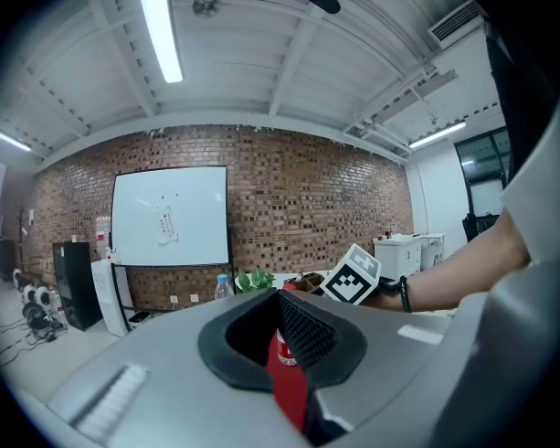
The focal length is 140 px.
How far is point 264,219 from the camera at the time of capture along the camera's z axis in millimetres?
1591

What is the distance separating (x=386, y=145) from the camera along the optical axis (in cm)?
261.9

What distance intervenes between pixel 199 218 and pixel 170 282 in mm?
897

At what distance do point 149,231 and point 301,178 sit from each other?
70.37 inches

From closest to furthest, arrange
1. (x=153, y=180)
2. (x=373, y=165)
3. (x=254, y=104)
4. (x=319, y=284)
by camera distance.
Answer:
(x=319, y=284), (x=153, y=180), (x=254, y=104), (x=373, y=165)

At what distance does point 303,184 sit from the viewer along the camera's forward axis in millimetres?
1774

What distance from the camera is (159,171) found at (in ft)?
3.234

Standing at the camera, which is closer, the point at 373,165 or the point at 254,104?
the point at 254,104

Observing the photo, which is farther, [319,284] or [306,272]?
[306,272]

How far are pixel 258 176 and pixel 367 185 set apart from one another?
74.60 inches

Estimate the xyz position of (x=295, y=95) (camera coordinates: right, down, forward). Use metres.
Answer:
(0.232, -1.818, 1.527)

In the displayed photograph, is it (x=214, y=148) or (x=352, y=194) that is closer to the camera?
(x=214, y=148)

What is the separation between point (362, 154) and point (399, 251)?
1.818m

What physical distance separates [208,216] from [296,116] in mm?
2096

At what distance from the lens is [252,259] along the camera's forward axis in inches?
59.95

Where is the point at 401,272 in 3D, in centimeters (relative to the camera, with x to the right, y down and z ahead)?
(192.8, 77.6, 172.5)

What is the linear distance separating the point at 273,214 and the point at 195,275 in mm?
1142

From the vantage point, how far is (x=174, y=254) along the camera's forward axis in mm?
1012

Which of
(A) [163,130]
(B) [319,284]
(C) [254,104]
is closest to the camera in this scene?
(B) [319,284]

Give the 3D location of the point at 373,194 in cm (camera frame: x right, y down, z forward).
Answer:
(167.7, -53.1, 219.8)

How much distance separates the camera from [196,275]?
1.333 meters

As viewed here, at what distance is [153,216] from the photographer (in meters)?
0.960

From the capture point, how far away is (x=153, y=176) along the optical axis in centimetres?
96.6
